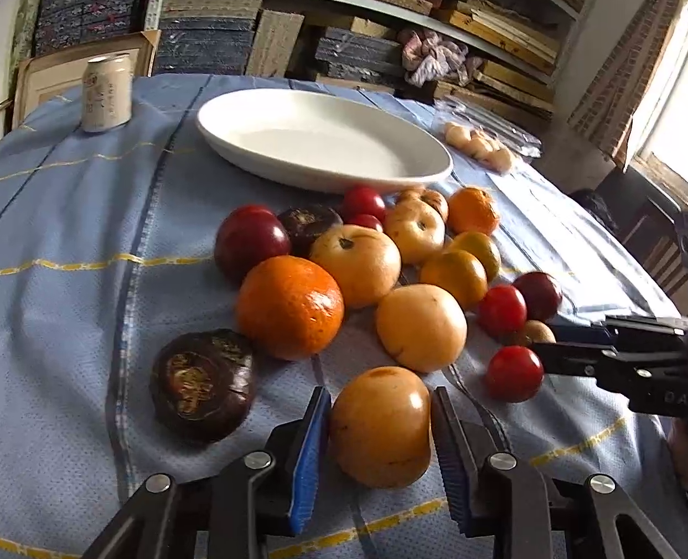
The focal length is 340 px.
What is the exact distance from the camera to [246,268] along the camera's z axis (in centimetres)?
16.3

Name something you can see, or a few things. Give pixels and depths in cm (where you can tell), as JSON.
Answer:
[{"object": "yellow-orange fruit", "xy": [380, 435], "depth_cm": 9.3}, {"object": "dark round fruit", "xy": [203, 385], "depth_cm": 11.0}, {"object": "can", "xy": [107, 93]}, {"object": "white oval dish", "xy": [438, 170]}]

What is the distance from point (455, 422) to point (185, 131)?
374 millimetres

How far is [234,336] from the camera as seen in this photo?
5.11 inches

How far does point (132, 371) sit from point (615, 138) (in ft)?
5.513

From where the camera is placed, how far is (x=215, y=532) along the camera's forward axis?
4.9 cm

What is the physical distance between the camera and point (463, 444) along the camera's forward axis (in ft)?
0.265

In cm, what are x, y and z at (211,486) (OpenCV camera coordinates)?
(-3.5, 5.0, 6.8)

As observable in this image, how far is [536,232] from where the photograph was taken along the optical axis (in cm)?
34.7

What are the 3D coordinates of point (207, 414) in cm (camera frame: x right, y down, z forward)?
(-4.9, 4.6, 10.5)

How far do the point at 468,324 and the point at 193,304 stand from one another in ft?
0.515

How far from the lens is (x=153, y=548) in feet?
0.140

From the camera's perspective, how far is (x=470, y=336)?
19.0 cm

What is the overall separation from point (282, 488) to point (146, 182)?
252 mm

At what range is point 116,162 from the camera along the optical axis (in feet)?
0.820

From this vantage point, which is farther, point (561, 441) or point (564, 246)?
point (564, 246)

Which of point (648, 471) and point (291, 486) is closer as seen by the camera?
point (291, 486)

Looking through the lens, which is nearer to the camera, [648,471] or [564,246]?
[648,471]
